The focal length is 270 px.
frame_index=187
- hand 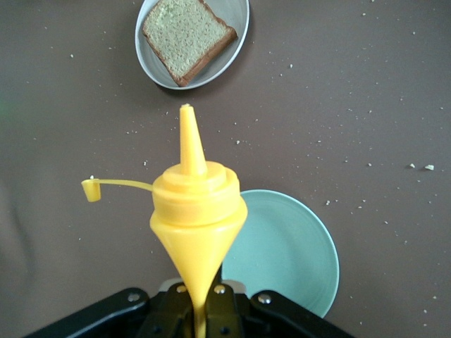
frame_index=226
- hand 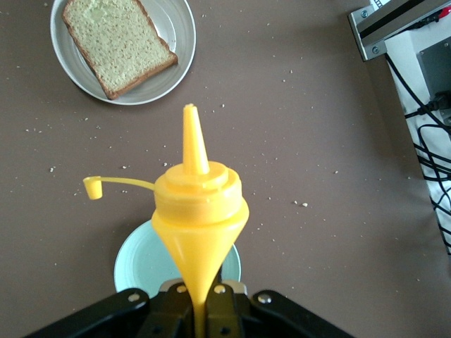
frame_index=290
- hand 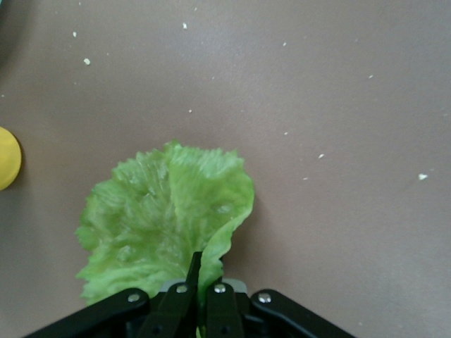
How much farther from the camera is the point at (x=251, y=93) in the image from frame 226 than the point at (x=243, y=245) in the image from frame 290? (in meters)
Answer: 0.279 meters
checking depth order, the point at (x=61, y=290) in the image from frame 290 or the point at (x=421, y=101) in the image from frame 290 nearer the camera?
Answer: the point at (x=421, y=101) in the image from frame 290
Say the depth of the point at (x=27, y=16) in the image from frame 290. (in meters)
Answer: about 0.195 meters
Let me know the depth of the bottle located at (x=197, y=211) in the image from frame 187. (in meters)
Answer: about 0.109 meters
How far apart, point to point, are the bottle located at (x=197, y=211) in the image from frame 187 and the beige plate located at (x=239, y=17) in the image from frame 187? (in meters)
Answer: about 0.381 meters
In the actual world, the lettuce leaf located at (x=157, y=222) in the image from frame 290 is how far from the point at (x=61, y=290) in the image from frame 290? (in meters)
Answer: about 0.091 meters
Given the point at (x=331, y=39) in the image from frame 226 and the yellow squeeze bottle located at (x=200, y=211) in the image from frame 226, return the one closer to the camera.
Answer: the yellow squeeze bottle located at (x=200, y=211) in the image from frame 226
